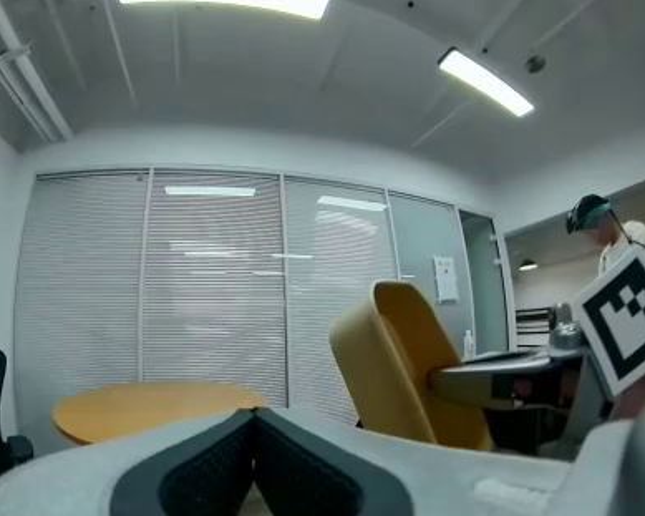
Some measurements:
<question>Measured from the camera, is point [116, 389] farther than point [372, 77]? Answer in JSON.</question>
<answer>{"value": false}</answer>
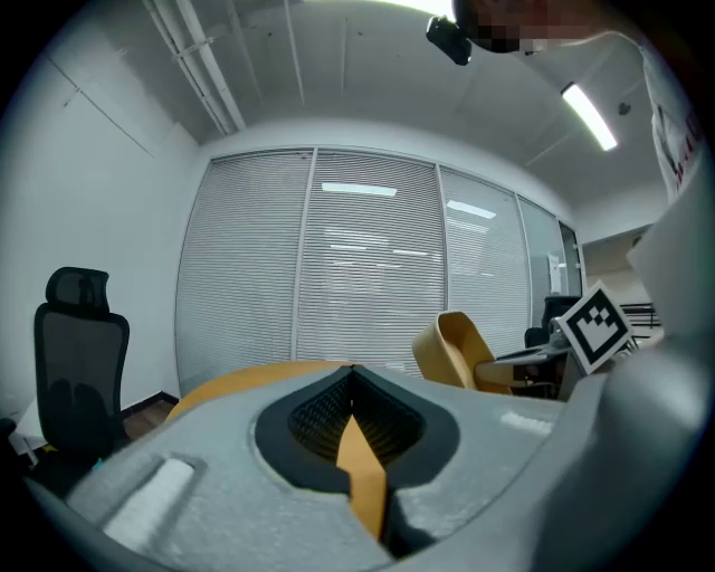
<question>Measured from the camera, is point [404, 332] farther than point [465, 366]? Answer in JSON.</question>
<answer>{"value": true}</answer>
